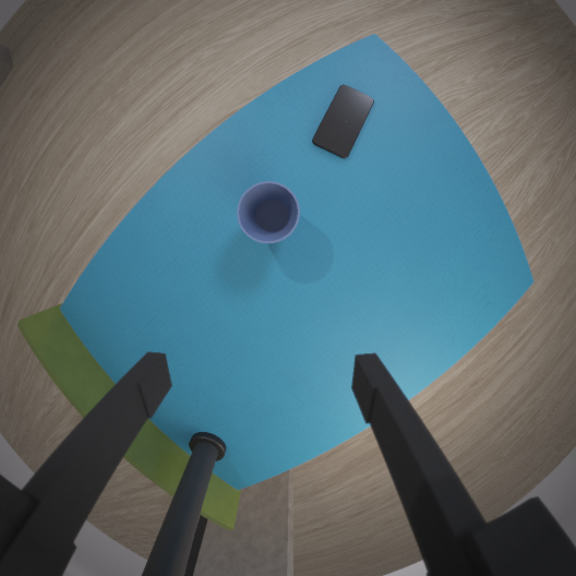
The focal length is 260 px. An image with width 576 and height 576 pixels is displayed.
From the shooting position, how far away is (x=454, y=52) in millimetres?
855

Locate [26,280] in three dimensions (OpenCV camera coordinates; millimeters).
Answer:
(-1764, -43, 1159)

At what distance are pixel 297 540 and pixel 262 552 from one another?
1.492 m

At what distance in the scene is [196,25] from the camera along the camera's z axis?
2.806 ft

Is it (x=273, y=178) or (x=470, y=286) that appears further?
(x=470, y=286)

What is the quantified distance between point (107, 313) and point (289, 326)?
393mm

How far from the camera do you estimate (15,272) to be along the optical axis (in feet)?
3.766

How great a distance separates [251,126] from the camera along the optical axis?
0.401 m

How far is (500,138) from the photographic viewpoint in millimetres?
959

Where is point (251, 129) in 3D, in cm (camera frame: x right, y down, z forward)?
(-6.4, -27.8, 40.2)

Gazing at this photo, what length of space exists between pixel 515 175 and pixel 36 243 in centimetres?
289.0

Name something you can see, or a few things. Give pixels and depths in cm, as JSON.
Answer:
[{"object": "phone", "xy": [343, 121], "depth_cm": 38.9}, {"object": "cup", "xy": [268, 212], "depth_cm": 42.9}]

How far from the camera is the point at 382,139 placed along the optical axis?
0.401 metres

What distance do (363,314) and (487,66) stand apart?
1791 millimetres

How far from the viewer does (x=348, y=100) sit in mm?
380

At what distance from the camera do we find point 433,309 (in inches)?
18.31

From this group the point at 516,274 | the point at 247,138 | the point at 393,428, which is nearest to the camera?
the point at 393,428

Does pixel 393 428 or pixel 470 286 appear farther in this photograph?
pixel 470 286
